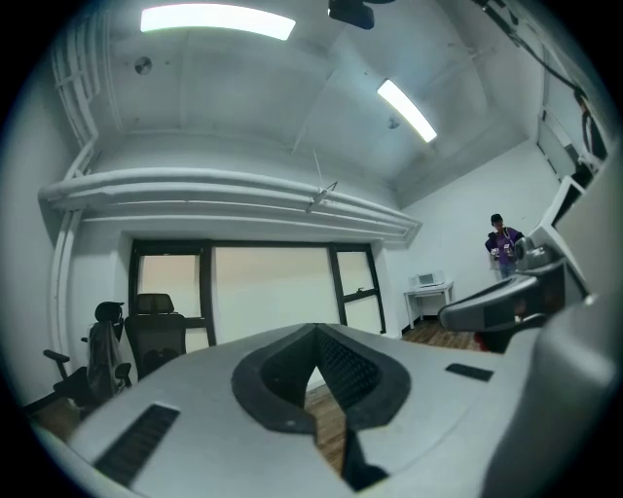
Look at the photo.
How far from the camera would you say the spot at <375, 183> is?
2.85 metres.
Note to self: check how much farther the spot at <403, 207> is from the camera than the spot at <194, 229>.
1.78 metres.
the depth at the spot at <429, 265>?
2.47 metres.
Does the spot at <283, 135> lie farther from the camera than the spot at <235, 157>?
Yes.
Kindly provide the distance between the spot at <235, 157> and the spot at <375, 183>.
2.67 metres.
